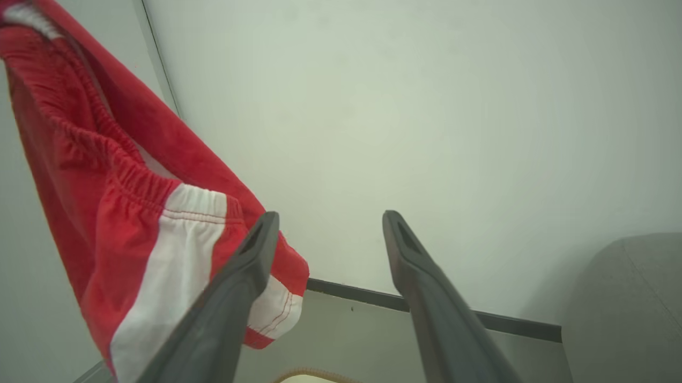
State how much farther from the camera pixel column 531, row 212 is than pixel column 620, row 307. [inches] 7.3 inches.
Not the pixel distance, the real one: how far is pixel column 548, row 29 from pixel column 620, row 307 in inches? 15.8 inches.
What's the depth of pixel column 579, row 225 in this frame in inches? 18.2 inches.
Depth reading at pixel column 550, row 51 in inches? 15.8 inches.
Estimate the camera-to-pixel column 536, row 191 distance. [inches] 18.8 inches.
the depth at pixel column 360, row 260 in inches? 28.8 inches.
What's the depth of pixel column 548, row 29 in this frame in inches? 15.4 inches.
